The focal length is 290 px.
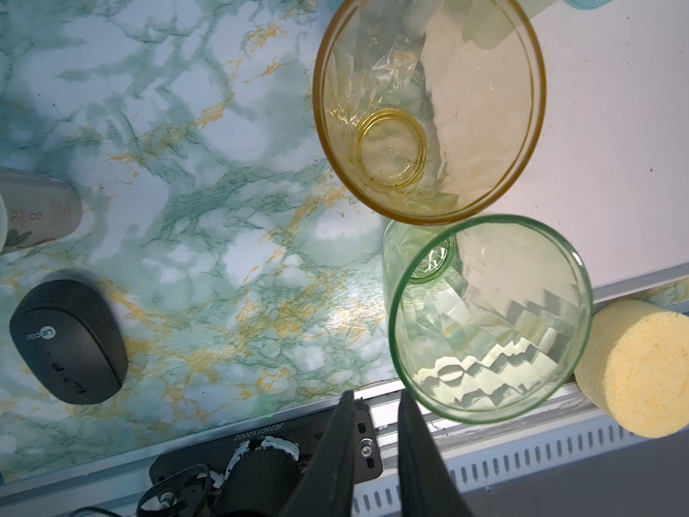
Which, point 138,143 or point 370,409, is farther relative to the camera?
point 370,409

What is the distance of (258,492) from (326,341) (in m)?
0.11

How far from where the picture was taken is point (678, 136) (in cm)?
21.4

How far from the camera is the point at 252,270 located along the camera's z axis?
0.26 meters

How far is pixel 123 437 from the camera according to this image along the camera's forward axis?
11.52 inches

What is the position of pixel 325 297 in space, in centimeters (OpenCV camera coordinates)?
(-1.4, 3.0, 25.9)

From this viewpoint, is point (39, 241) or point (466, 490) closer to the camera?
point (39, 241)

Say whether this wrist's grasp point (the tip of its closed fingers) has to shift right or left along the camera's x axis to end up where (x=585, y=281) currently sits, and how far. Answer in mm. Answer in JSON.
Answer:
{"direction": "right", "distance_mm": 83}

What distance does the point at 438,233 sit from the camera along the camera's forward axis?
0.352 feet

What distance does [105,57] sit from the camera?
0.23 meters

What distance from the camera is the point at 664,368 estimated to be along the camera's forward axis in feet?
0.72

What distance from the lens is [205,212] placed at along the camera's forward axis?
24.9 cm

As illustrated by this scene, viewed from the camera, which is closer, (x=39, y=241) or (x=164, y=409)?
(x=39, y=241)

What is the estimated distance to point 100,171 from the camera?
0.808ft

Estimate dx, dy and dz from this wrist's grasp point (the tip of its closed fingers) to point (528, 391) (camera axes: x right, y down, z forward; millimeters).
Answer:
(69, 8, 22)

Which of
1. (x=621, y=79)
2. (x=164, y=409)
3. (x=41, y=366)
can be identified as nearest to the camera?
(x=621, y=79)

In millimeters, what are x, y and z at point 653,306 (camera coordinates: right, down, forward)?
(269, 40, 226)

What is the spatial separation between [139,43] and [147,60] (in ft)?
0.04

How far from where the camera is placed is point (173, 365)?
0.28 m

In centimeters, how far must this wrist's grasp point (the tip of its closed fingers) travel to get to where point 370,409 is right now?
20.3

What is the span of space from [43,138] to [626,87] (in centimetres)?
46.7

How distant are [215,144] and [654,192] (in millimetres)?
378

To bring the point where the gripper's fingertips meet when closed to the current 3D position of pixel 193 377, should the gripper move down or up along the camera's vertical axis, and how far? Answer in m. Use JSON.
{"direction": "down", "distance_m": 0.052}

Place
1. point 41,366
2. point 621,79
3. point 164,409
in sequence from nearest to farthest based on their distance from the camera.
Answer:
point 621,79
point 41,366
point 164,409

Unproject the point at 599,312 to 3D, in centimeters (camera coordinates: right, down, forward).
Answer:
(23.9, 4.7, 24.9)

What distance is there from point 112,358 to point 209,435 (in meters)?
0.10
